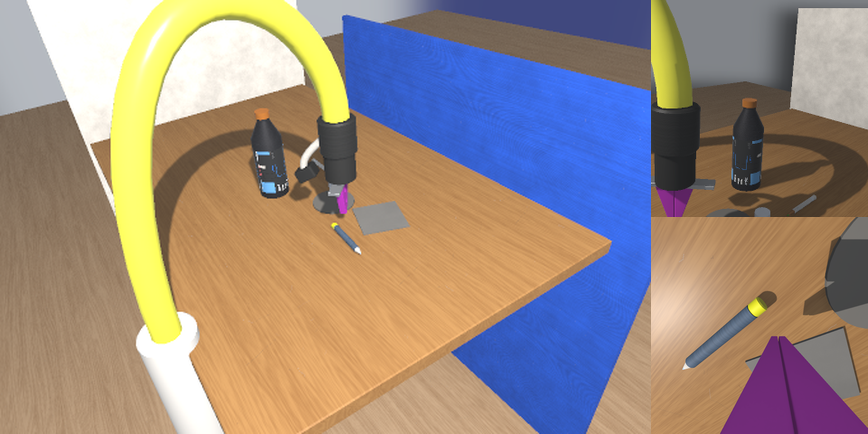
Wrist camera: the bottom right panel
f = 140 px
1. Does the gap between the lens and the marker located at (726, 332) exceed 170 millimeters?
No.
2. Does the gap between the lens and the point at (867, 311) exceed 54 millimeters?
Yes.
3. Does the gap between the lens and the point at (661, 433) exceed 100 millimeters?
Yes.
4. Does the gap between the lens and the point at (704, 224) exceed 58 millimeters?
Yes.
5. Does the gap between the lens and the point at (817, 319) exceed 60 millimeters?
Yes.
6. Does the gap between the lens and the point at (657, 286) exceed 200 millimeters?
No.
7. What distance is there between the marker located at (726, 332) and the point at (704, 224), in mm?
73 millimeters.
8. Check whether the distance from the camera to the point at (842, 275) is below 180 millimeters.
Yes.
